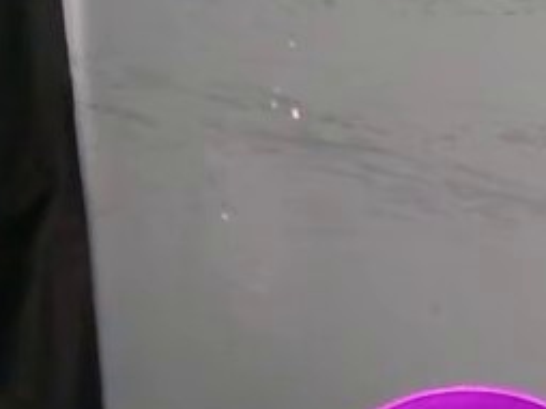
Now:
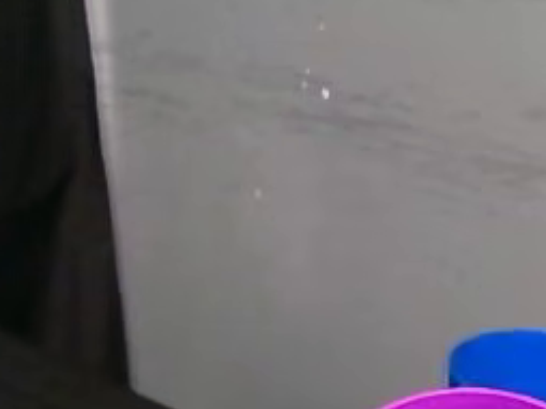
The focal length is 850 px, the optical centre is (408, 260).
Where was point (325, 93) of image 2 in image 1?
[295, 113]
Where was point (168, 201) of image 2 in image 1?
[135, 221]
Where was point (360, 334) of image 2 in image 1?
[328, 366]
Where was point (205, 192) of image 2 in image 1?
[172, 213]
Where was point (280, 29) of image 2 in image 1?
[251, 44]
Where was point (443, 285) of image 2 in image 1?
[415, 316]
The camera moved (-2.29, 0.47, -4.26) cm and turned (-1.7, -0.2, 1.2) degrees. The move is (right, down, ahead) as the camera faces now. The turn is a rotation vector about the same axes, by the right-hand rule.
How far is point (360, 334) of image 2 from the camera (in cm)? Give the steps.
Same point in image 1: (328, 366)
Lens distortion: small
Corrected for the turn = (328, 366) rotated by (1.7, 0.2, -1.2) degrees = (333, 342)
Parallax in x = 333 - 360 = -27 px
Pixels from centre = 333 - 408 = -75 px
Depth = (focal length × move right - pixels from centre × move ahead) / parallax = (850 × (-2.29) - (-75) × (-4.26)) / (-27) = (-1946.5 - 319.5) / (-27) = -2266 / (-27) = 83.9 cm
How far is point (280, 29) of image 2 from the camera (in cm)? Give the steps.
Same point in image 1: (251, 44)
Lens distortion: small
Corrected for the turn = (251, 44) rotated by (1.7, 0.2, -1.2) degrees = (248, 20)
Parallax in x = 248 - 280 = -32 px
Pixels from centre = 248 - 408 = -160 px
Depth = (focal length × move right - pixels from centre × move ahead) / parallax = (850 × (-2.29) - (-160) × (-4.26)) / (-32) = (-1946.5 - 681.6) / (-32) = -2628.1 / (-32) = 82.1 cm
